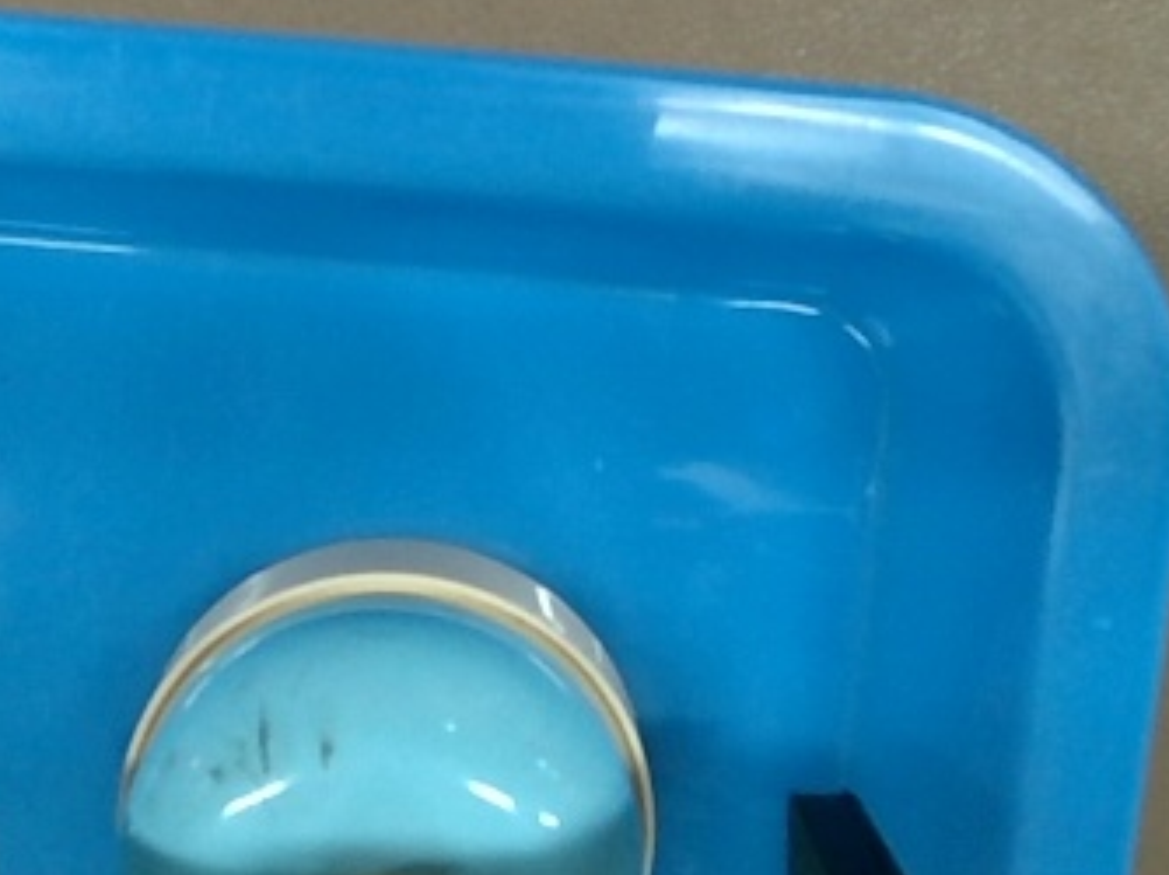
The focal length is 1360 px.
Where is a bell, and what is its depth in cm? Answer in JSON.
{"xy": [390, 834], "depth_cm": 13.9}
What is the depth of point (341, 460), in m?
0.17
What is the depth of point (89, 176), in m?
0.14
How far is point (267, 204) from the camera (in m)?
0.15
